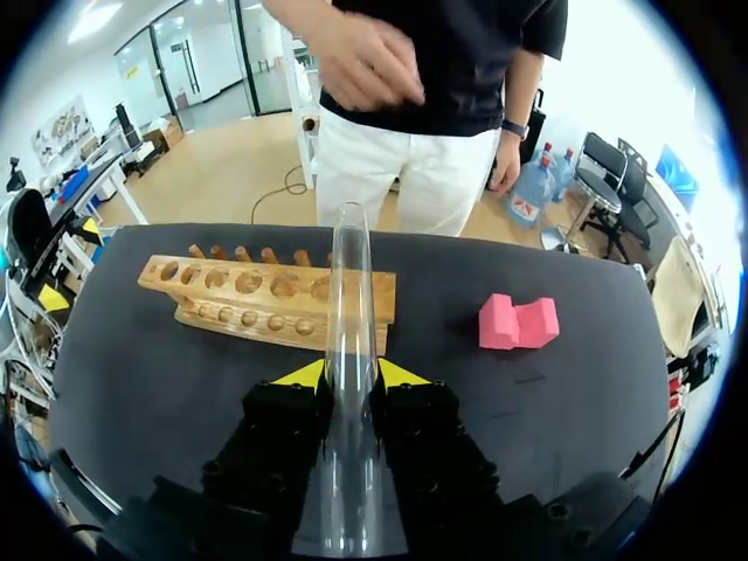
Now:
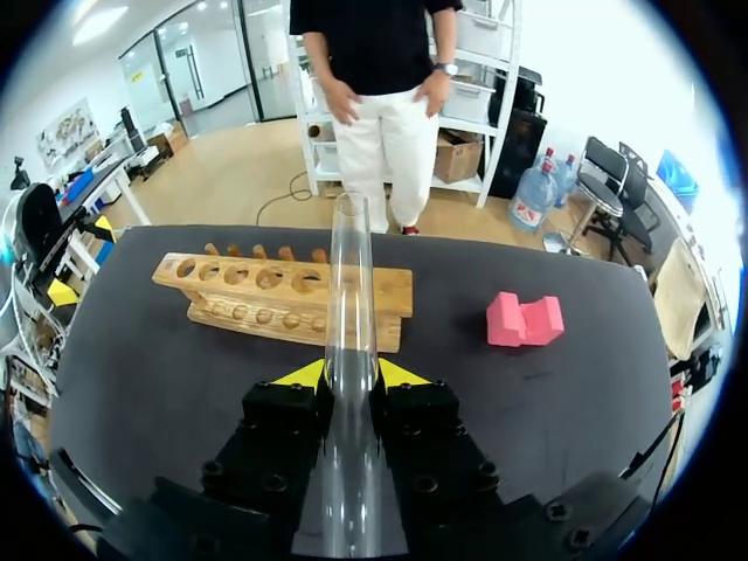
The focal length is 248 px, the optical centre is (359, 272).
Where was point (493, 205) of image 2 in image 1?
[490, 199]
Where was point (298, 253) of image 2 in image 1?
[281, 255]
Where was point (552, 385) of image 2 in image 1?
[545, 389]
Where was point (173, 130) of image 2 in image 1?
[169, 125]
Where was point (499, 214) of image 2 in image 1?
[496, 208]
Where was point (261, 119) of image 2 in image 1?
[257, 113]
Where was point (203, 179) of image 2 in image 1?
[199, 174]
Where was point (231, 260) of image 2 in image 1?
[213, 263]
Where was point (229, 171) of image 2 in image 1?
[224, 165]
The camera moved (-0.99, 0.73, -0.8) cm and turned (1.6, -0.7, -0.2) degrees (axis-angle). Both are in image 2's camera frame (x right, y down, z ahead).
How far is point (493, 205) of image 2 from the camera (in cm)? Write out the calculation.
Match in image 1: (490, 199)
Lens distortion: too large to triangulate
Depth ≈ 152.1 cm
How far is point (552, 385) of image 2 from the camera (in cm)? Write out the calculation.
Match in image 1: (545, 389)
Lens distortion: too large to triangulate
Depth ≈ 18.5 cm
